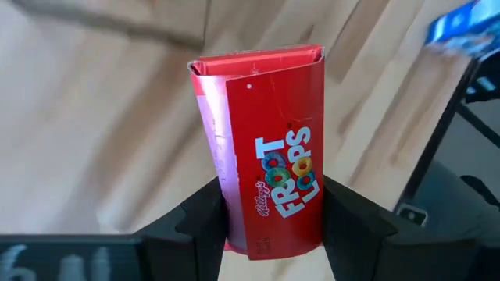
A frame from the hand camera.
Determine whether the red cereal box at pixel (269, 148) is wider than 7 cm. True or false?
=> False.
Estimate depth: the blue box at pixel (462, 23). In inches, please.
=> It's about 14.1 in away.
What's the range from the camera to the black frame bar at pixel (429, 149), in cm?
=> 40.5 cm.
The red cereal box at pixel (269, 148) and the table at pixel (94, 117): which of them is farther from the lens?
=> The more distant is the table.
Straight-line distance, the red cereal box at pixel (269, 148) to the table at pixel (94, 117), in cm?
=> It comes to 29.1 cm.
